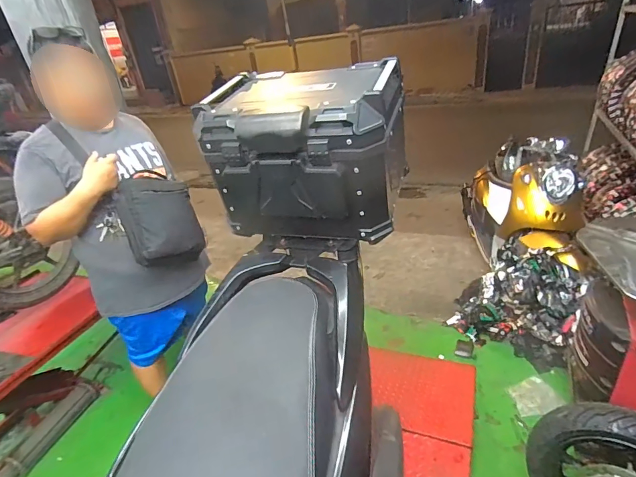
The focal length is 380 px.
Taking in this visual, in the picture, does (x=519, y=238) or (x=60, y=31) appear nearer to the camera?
(x=60, y=31)

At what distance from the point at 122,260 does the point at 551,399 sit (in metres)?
1.79

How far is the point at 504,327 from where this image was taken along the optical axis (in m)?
1.94

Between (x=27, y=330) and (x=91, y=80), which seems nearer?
(x=91, y=80)

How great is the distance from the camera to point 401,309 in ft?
8.24

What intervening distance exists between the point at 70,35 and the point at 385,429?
1473 mm

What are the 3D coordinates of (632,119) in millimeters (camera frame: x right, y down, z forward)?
(1591, -601, 1885)

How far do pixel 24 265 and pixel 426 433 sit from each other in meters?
1.90

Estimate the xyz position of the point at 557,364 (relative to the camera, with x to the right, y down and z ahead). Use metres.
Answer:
(1.124, 0.587, 1.751)

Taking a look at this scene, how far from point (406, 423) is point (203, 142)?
1277 millimetres

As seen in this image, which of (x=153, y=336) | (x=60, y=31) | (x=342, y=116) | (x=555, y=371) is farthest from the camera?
(x=555, y=371)

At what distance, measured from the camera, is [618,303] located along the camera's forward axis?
121.2cm

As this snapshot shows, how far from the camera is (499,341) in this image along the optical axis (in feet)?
6.31

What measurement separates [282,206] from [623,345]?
1.16m

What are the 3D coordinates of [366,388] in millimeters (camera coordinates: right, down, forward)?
(94, 286, 716)

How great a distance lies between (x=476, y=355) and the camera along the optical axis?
1.88m

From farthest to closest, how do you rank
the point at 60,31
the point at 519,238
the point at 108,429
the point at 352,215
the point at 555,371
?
1. the point at 519,238
2. the point at 108,429
3. the point at 555,371
4. the point at 60,31
5. the point at 352,215

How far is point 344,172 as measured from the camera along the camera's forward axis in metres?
0.71

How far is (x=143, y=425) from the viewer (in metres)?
0.68

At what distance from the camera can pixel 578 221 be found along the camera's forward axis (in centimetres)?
203.6

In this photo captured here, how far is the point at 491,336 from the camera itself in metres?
1.94

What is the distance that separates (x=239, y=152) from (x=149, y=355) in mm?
1182

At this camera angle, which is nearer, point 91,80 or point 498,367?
point 91,80
